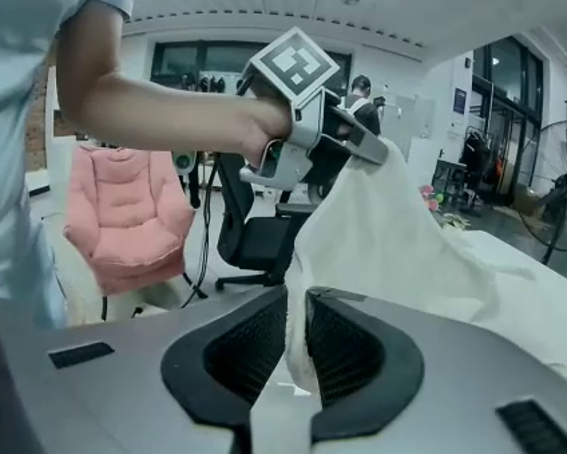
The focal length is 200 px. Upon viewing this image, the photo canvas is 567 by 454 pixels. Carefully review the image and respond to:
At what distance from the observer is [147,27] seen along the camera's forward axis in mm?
2035

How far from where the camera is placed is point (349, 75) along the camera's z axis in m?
2.561

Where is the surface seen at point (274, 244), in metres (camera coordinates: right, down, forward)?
(-0.043, 0.087, 1.015)

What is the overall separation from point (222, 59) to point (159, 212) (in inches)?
123.44

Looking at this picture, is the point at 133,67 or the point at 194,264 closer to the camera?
the point at 194,264

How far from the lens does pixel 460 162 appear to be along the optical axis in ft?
9.354

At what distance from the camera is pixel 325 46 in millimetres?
2381

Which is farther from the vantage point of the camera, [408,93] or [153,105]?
[408,93]

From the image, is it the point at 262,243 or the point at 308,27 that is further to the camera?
the point at 308,27

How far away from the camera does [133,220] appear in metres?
1.072

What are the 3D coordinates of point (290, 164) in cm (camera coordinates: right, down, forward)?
(0.7, -6.4, 19.9)

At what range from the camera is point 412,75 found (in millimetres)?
2313

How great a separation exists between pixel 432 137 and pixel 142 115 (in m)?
3.902

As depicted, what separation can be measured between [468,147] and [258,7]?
431.0cm

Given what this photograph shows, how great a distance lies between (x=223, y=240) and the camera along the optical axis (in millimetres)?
974

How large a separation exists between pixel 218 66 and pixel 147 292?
3466mm

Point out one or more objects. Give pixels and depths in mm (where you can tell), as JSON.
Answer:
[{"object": "towel", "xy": [404, 232]}, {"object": "pink armchair", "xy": [130, 218], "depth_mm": 1067}]

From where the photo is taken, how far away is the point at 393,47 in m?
2.115
